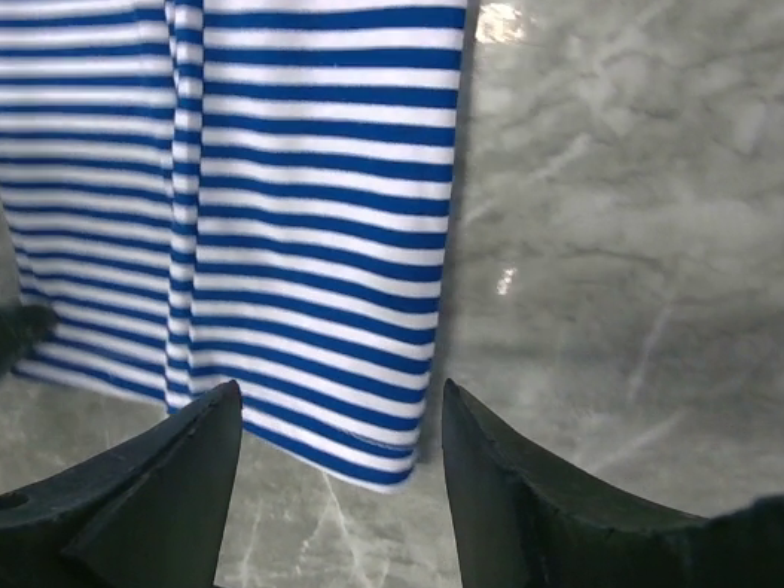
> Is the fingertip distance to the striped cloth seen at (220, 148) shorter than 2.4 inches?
nope
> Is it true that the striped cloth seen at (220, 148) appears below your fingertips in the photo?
nope
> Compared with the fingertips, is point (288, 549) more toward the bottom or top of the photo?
bottom
